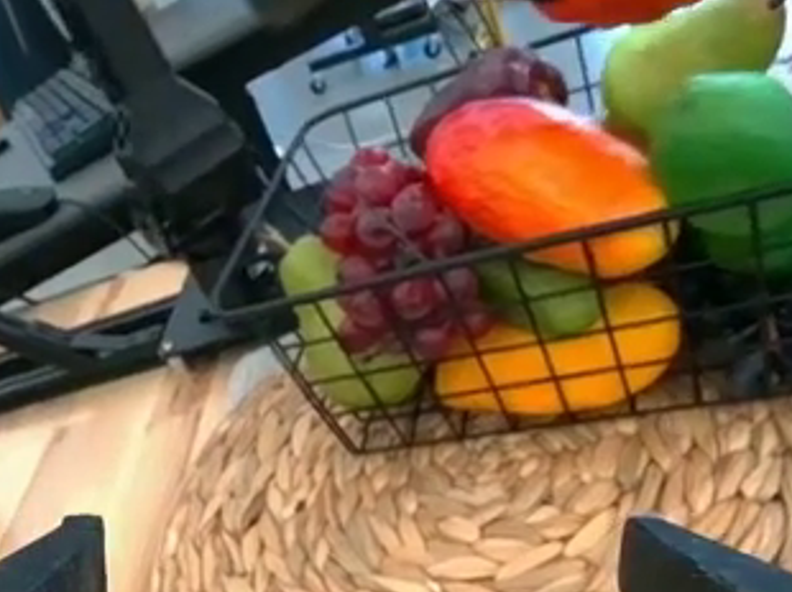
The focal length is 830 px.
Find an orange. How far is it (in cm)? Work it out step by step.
Position in the image: (560, 345)
Opposite edges: (443, 402), (681, 325)
Span in the image = √((681 - 443)² + (402 - 325)²) = 250 px
Actual span ≈ 11.2 cm
Depth = focal length · actual span / span in the image = 830 · 11.2 / 250 = 37.2 cm
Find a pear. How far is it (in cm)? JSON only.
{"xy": [706, 47], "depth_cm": 36.5}
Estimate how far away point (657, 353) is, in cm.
36.8
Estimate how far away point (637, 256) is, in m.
0.31
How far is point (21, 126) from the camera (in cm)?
106.4
